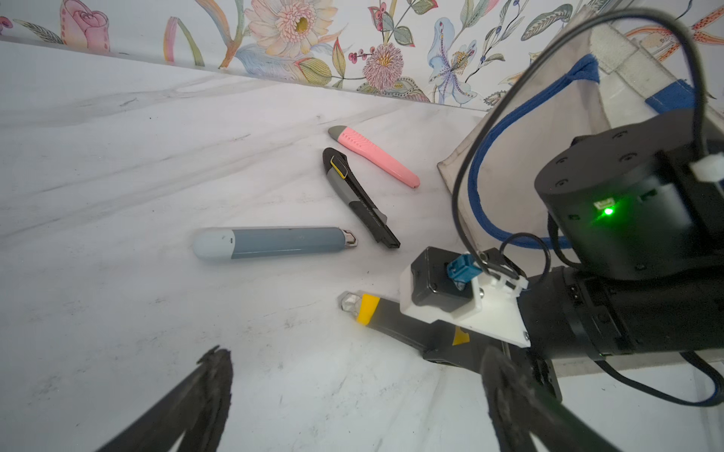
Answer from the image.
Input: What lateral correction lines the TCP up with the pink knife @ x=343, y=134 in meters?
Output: 0.023 to the left
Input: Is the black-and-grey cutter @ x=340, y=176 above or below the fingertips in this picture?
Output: above
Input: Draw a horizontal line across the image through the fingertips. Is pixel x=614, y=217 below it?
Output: no
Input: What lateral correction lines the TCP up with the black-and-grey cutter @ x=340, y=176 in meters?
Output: 0.023 to the left
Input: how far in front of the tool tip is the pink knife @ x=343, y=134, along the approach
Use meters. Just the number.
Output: 0.332
